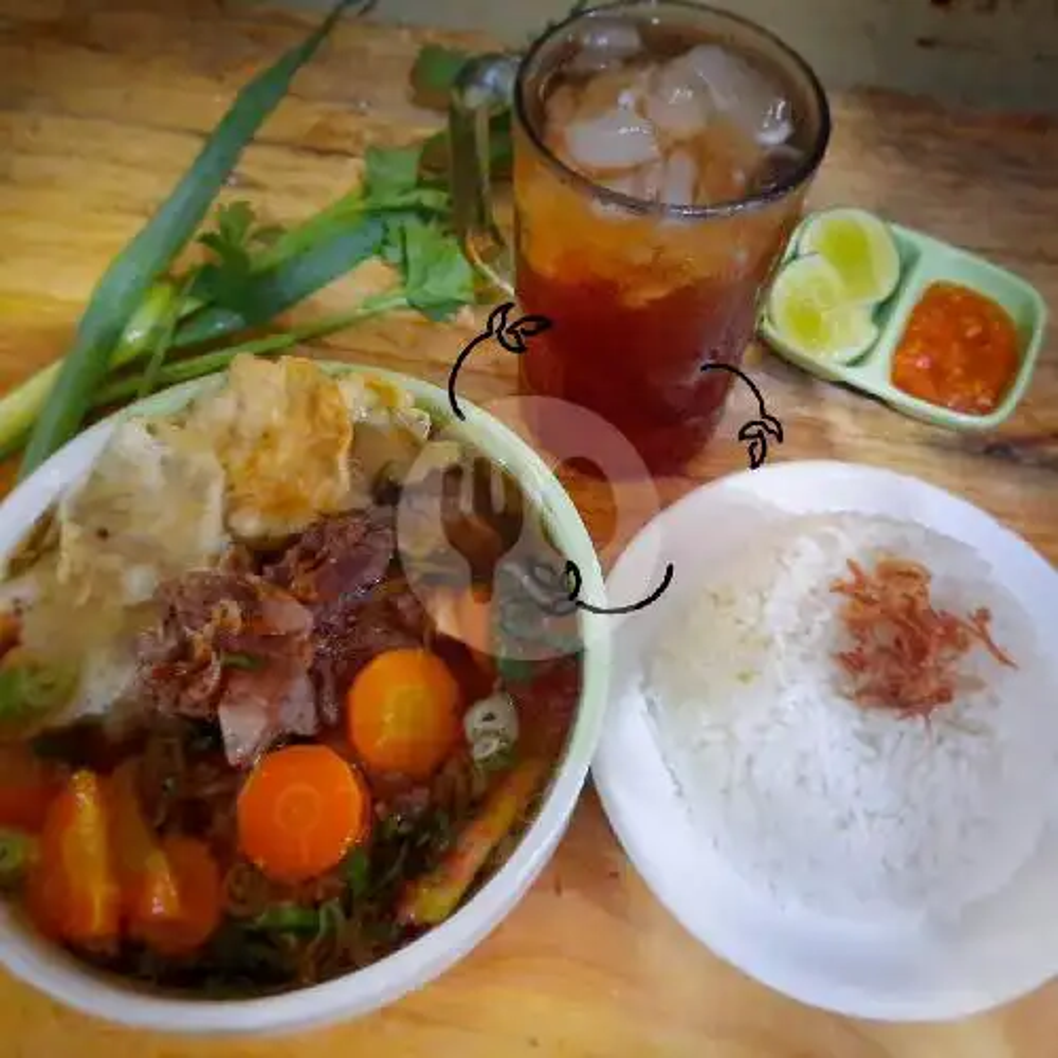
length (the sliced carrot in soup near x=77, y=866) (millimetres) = 45
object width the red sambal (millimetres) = 43
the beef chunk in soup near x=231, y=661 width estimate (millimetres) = 46
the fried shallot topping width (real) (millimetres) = 49
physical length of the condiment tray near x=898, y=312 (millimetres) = 98
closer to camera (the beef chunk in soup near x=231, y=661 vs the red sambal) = beef chunk in soup
